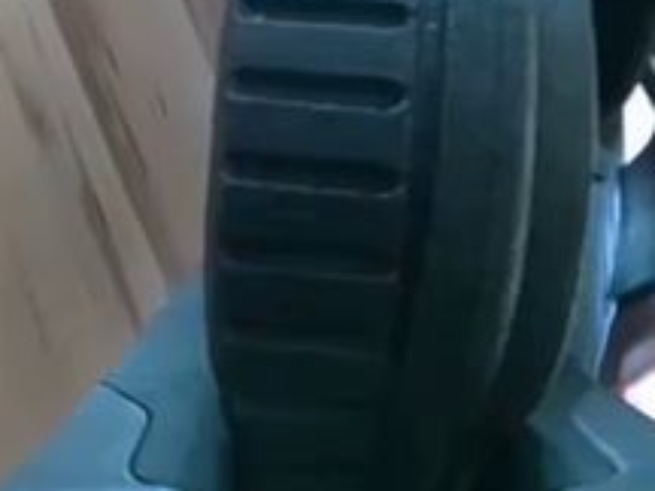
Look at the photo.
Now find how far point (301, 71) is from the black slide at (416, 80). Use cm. About 0.8 centimetres
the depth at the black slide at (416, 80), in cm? About 6.7 centimetres
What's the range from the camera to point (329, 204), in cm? About 6.7 centimetres
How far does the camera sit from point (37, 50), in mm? About 199 millimetres
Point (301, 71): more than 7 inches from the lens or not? No
